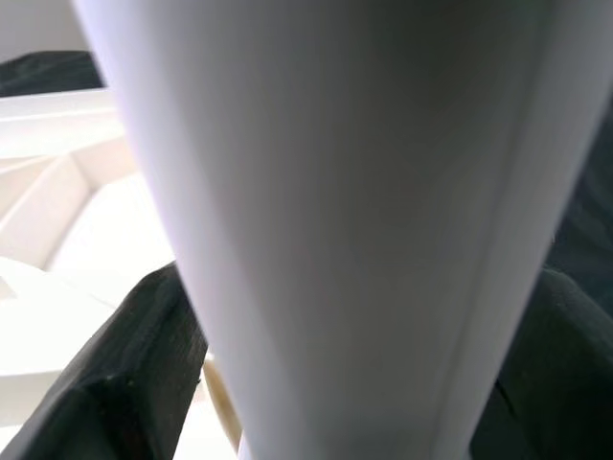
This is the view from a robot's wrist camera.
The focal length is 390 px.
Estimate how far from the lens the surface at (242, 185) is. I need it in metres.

Maybe 0.044 m.

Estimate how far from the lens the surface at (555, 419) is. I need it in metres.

Maybe 0.066 m.

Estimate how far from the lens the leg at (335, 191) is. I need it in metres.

Maybe 0.041 m.

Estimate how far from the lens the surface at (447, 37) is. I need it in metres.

Maybe 0.034 m.

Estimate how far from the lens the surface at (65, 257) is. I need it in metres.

Maybe 0.212 m.

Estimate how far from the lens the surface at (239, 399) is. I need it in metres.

Maybe 0.069 m.

